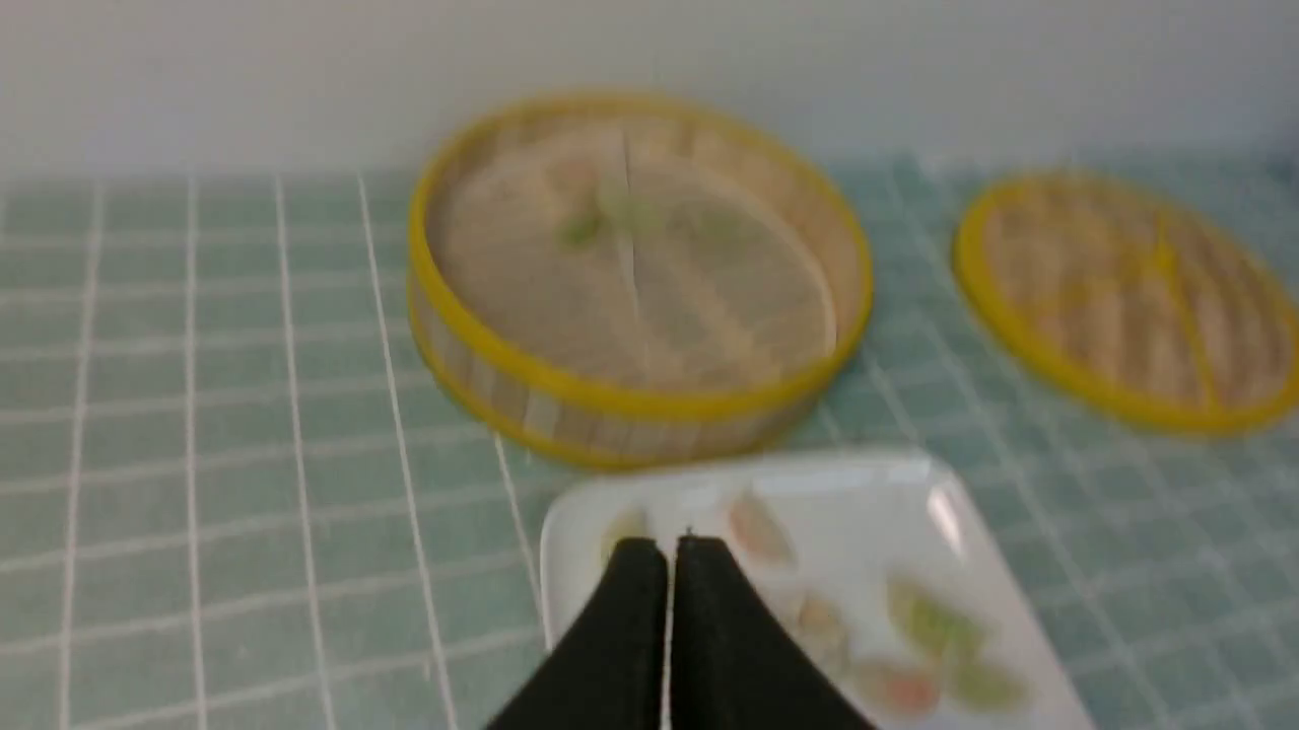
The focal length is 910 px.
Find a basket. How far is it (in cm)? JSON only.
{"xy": [637, 285], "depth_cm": 52.7}
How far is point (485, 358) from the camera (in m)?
0.433
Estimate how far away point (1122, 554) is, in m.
0.510
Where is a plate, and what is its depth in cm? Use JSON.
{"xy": [873, 515], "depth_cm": 48.3}
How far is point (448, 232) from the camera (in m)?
0.521
